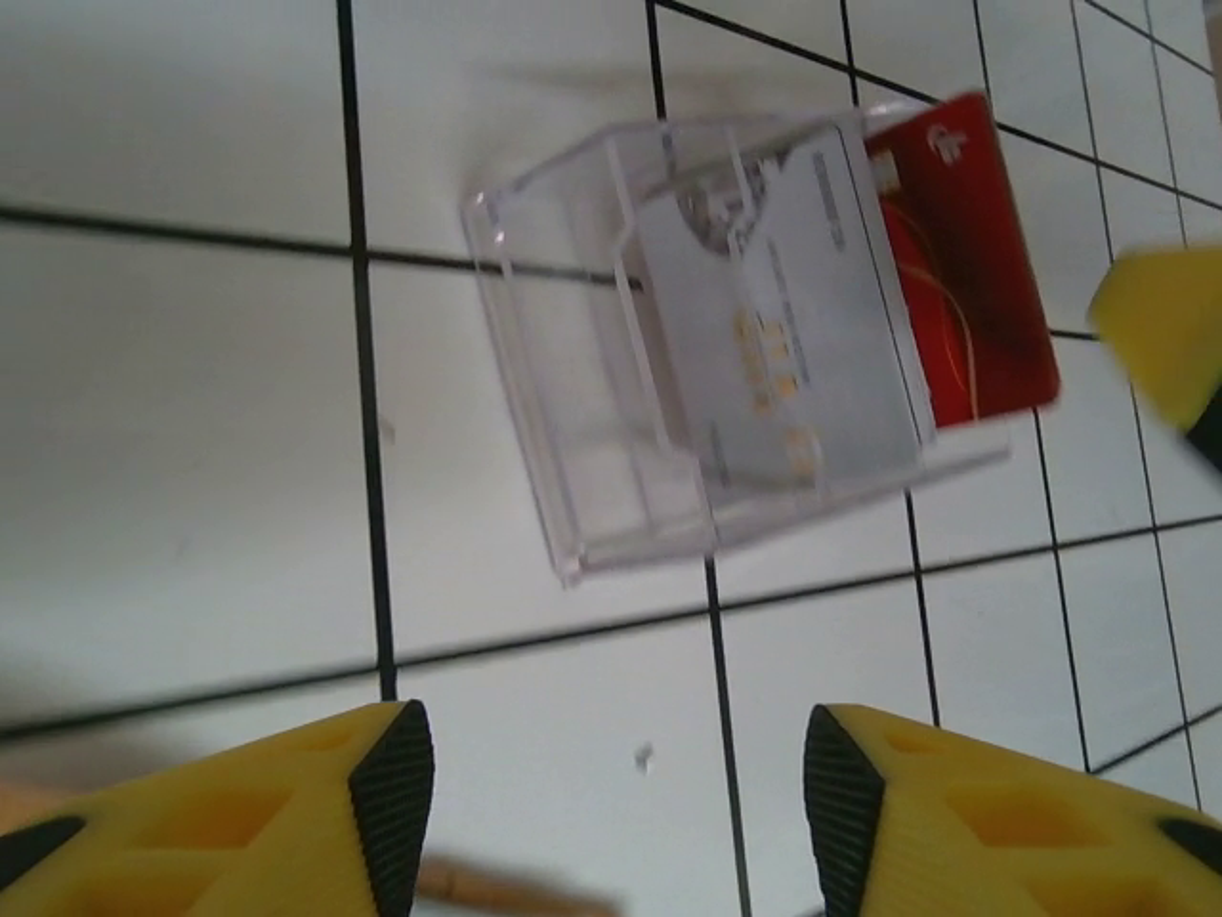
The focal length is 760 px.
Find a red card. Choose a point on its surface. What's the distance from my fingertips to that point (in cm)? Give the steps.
Where the fingertips would meet: at (618, 738), depth ≈ 9.4 cm
Red card: at (965, 249), depth ≈ 20.2 cm
Ahead = object depth - fingertip depth = 20.2 - 9.4 = 10.8 cm
Right of the fingertips ≈ 9.5 cm
Down from the fingertips ≈ -9.2 cm
Distance = sqrt(ahead^2 + right^2 + down^2) = sqrt(10.8^2 + 9.5^2 + (-9.2)^2) = 17.1 cm
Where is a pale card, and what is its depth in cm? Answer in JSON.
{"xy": [785, 325], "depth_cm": 19.6}
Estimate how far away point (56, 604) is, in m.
0.145
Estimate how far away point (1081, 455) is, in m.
0.360
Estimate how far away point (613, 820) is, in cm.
20.2
